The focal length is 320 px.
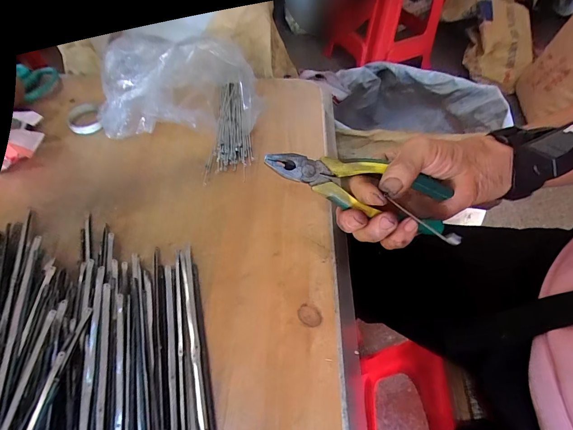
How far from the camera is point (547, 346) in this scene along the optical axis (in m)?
0.27

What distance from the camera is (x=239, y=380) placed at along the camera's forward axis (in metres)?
0.23

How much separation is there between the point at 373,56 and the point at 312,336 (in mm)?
1661

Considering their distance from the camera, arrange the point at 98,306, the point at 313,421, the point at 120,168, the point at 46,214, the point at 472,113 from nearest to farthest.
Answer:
the point at 313,421, the point at 98,306, the point at 46,214, the point at 120,168, the point at 472,113

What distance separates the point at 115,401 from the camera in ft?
0.70

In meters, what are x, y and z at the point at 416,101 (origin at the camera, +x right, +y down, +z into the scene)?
(0.284, -0.247, 0.696)

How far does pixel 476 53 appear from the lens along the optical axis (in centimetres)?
148.0

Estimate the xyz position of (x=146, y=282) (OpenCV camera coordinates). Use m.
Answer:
(-0.121, 0.058, 0.275)

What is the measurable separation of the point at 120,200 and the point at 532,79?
5.319ft

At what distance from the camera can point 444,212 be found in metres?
0.28

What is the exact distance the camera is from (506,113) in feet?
1.68

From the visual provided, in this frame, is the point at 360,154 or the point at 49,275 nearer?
the point at 49,275

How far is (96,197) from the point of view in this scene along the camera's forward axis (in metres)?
0.33

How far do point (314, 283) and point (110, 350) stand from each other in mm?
165

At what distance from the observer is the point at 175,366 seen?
237 millimetres

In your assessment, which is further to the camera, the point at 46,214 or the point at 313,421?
the point at 46,214

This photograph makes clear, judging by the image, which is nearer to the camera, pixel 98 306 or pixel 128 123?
pixel 98 306

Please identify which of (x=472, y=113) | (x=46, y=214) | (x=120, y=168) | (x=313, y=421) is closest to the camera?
(x=313, y=421)

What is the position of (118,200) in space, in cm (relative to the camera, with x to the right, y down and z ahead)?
(-17.3, -1.5, 32.8)

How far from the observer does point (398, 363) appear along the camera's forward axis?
1.764 feet

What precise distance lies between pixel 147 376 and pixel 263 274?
11.5 centimetres

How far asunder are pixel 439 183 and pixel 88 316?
0.30 metres

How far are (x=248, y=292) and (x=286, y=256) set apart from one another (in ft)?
0.15
